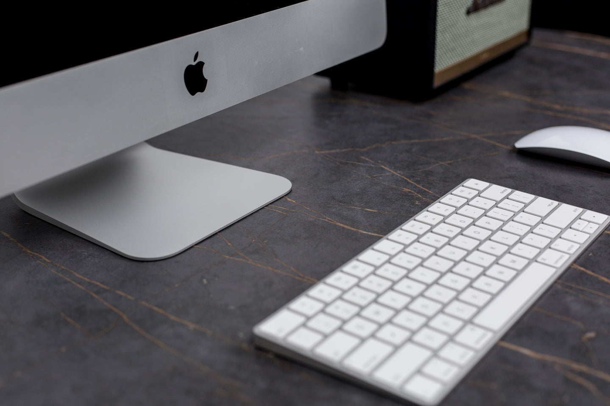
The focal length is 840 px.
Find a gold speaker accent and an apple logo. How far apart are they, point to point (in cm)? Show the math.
Gold speaker accent: at (479, 59), depth ≈ 96.3 cm
Apple logo: at (195, 77), depth ≈ 62.0 cm
Offset across the image ≈ 29.1 cm
Depth offset = 96.3 − 62.0 = 34.3 cm
Straight-line distance = √(offset across the image² + depth offset²) = √(29.1² + 34.3²) = 45.0 cm
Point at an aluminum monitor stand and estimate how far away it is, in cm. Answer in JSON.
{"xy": [149, 201], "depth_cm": 66.2}
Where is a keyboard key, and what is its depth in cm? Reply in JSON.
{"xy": [514, 296], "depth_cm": 54.2}
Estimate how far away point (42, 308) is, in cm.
56.3
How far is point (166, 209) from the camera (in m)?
0.650
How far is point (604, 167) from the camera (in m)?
0.716
